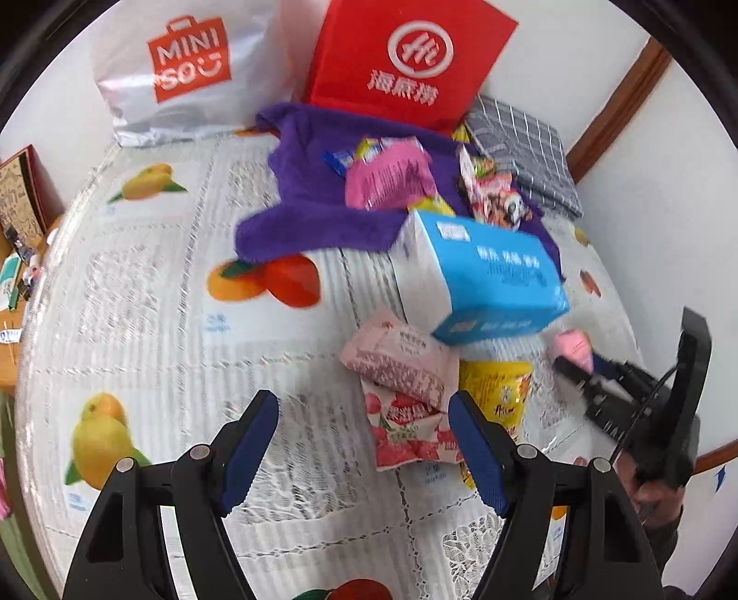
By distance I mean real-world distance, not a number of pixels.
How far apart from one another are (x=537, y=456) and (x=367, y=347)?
0.124m

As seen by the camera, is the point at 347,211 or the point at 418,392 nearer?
the point at 418,392

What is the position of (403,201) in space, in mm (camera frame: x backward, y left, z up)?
(-237, -36, 107)

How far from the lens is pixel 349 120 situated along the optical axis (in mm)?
303

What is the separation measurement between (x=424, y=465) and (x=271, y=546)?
0.110 metres

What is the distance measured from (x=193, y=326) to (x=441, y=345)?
0.547ft

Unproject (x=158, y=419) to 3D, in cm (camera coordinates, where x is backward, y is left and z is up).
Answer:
(-13.1, 12.4, -6.0)

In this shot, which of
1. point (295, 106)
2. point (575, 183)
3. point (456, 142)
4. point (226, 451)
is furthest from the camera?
point (575, 183)

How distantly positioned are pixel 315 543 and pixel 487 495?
117mm

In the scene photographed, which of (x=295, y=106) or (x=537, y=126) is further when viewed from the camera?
(x=537, y=126)

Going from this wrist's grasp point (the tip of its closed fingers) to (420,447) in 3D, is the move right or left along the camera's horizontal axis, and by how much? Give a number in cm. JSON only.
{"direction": "right", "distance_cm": 3.4}

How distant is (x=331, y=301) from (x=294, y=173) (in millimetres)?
113

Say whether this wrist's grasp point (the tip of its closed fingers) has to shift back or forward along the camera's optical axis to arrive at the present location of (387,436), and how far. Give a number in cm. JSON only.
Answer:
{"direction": "forward", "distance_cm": 2.8}

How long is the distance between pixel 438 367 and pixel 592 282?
16.72 inches

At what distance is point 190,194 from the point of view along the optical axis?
20.9cm

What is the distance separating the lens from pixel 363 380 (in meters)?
0.180

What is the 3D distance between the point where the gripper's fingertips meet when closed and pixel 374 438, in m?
0.054

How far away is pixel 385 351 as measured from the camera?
0.575ft

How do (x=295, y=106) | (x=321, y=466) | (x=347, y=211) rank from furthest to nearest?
1. (x=295, y=106)
2. (x=347, y=211)
3. (x=321, y=466)

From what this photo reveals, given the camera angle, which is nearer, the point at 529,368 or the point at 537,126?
the point at 529,368

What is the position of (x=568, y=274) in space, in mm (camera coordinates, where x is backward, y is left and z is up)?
(-352, -318, 72)

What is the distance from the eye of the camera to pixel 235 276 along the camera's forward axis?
0.616 feet

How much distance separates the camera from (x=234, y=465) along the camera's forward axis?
69mm

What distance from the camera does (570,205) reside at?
1.399 ft

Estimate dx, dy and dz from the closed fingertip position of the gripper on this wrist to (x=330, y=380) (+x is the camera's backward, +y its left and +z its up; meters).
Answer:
(-0.047, 0.021, -0.003)

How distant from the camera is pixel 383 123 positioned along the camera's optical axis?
1.036ft

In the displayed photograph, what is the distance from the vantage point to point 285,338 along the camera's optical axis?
0.180 meters
